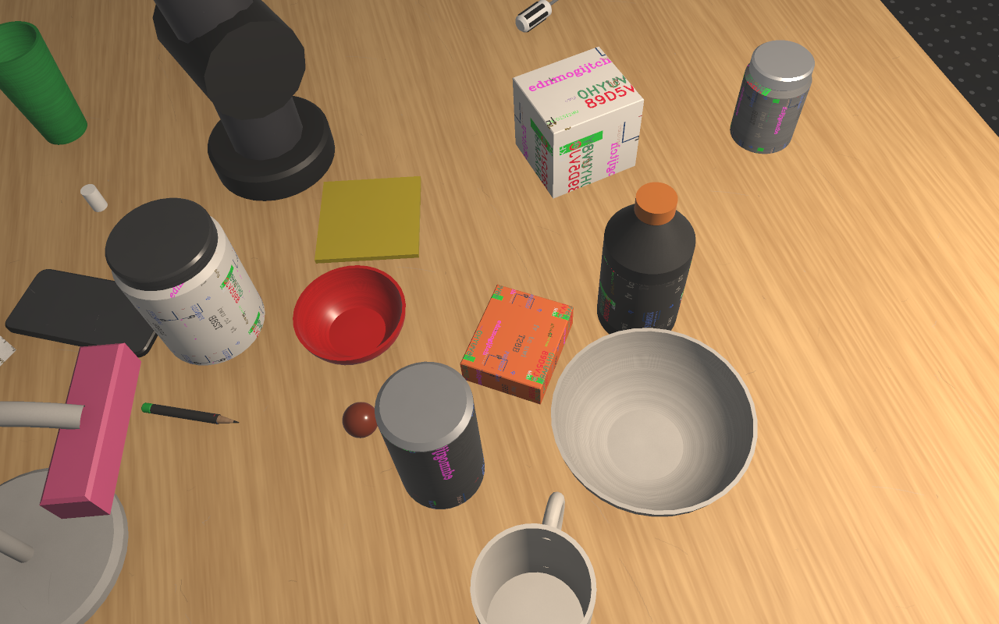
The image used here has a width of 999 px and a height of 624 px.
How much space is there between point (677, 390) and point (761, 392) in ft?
0.238

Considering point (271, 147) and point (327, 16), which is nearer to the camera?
point (271, 147)

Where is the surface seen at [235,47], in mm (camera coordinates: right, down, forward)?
(-216, -216, 642)

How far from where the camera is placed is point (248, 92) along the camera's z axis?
678 millimetres

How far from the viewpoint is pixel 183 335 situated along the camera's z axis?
63.5 cm

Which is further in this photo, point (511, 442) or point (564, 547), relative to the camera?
point (511, 442)

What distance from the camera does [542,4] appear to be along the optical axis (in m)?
0.895

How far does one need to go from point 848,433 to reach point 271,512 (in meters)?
0.458

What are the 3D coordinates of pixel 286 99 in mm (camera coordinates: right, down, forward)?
(-192, -192, 709)

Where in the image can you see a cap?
(94,197)

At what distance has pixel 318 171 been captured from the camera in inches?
30.78

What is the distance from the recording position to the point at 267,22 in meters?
0.645

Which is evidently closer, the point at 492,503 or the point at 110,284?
the point at 492,503

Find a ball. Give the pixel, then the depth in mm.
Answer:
[360,420], 618 mm

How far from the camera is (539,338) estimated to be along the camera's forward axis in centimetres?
64.9

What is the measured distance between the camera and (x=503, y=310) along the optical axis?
665 millimetres

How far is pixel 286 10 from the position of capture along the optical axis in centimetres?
94.7

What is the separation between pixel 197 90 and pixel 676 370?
0.614 metres

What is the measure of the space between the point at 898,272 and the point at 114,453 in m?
0.637
